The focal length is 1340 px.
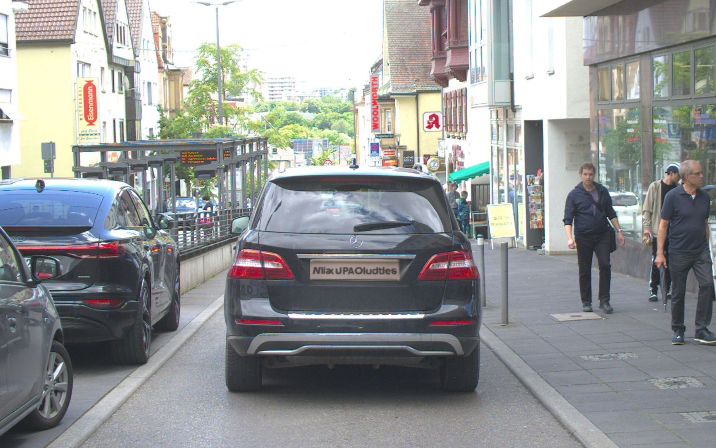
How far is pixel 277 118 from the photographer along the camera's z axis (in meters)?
48.5

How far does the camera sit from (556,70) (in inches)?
1132

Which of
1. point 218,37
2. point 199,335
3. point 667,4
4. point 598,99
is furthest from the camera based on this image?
point 218,37

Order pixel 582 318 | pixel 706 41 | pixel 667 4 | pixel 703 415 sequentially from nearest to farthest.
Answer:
1. pixel 703 415
2. pixel 582 318
3. pixel 706 41
4. pixel 667 4

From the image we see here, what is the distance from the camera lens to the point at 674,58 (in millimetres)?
18850

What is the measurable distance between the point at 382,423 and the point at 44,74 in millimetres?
54560

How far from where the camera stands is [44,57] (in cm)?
6089

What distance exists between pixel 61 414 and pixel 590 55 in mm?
19425

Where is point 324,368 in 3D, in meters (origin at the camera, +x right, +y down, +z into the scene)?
(-0.24, 1.04, 9.70)

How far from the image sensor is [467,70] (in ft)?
147

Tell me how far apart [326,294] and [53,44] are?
53943 millimetres

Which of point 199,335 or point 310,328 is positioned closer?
point 310,328

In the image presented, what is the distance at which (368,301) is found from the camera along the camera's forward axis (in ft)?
30.3

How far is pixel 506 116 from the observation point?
121 feet

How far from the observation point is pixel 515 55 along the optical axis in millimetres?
34935

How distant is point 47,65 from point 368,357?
54175 mm

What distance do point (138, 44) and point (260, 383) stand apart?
69.0 metres

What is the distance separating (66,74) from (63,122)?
2.15 meters

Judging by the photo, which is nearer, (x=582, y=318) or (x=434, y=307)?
(x=434, y=307)

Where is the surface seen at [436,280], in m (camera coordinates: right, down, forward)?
(0.55, 0.39, 9.35)

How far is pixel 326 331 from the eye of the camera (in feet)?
30.1

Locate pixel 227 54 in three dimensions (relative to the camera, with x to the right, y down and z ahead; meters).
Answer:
(-4.47, -5.79, 45.92)
